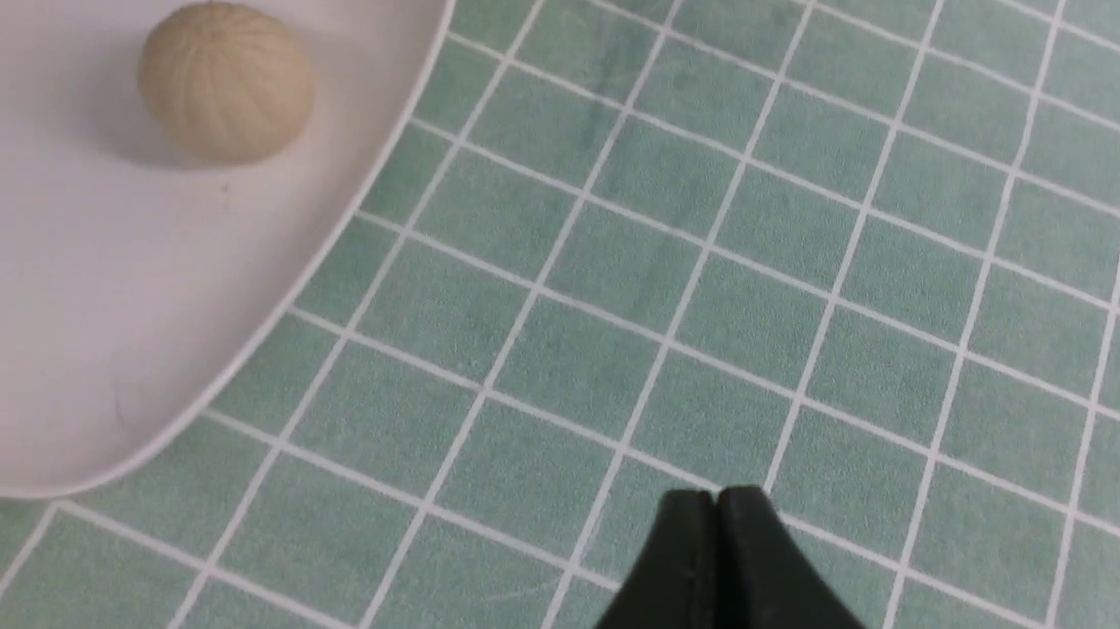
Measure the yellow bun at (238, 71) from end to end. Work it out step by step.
Real span ≈ 5.1 cm
Opposite edges: (164, 130), (290, 31)
Span in pixels = √((290 − 164)² + (130 − 31)²) = 160 px
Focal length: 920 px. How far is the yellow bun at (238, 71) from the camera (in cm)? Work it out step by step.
Distance = focal length × real span ÷ span in pixels = 920 × 5.1 ÷ 160 = 29.3 cm
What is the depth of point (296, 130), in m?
0.313
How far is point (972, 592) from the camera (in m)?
0.296
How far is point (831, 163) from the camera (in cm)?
35.6
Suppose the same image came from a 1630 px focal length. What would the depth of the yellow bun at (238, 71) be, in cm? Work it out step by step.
Distance = focal length × real span ÷ span in pixels = 1630 × 5.1 ÷ 160 = 52.0 cm
